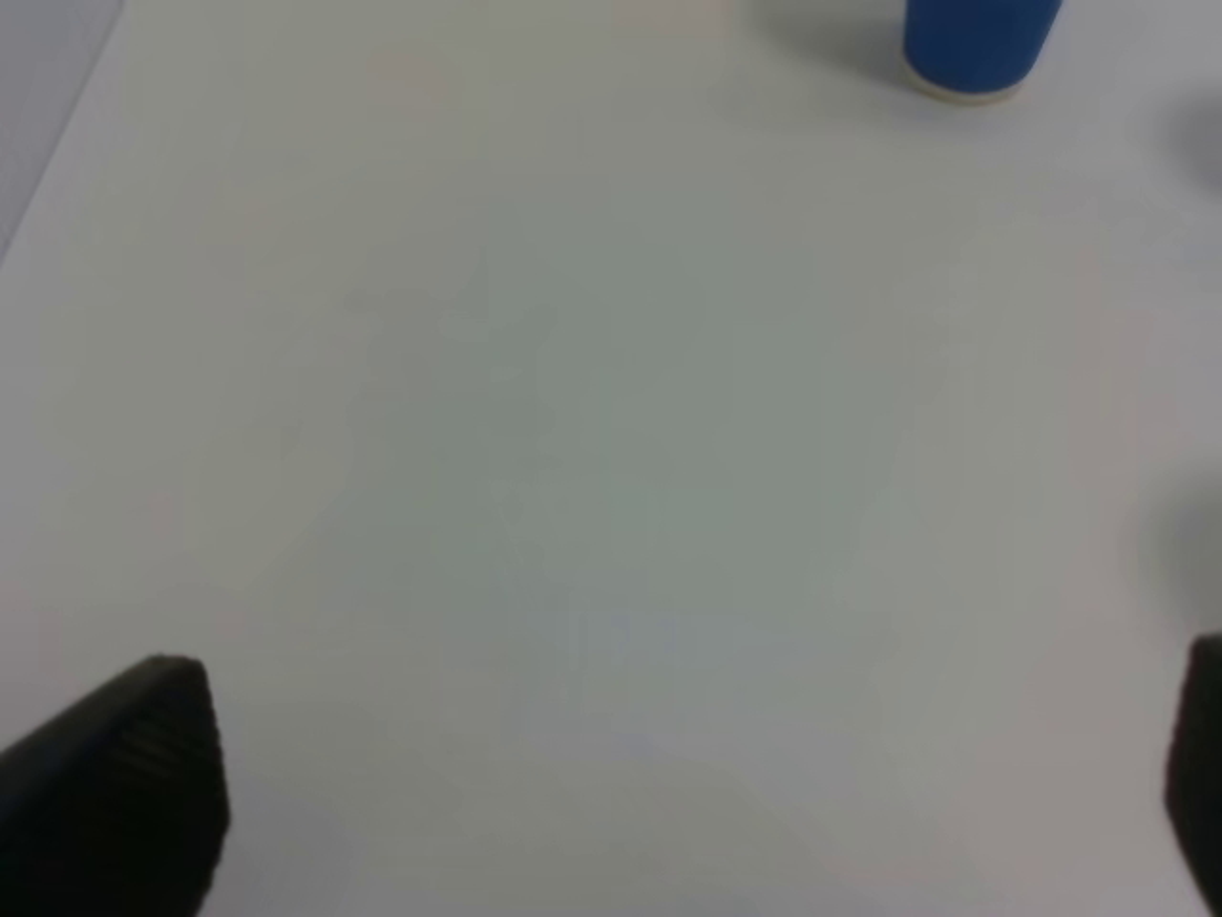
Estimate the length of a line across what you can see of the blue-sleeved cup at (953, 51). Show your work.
Physical size ≈ 4.9 cm
Edges: (905, 51), (1039, 51)
Apparent size = 1039 - 905 = 134 px
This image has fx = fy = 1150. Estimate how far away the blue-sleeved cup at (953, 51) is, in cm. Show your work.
Depth = focal length · physical size / apparent size = 1150 · 4.9 / 134 = 42.1 cm
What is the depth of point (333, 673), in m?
0.327
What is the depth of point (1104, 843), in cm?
29.8
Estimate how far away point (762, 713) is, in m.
0.319
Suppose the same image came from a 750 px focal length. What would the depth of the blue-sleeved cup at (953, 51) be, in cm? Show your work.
Depth = focal length · physical size / apparent size = 750 · 4.9 / 134 = 27.4 cm
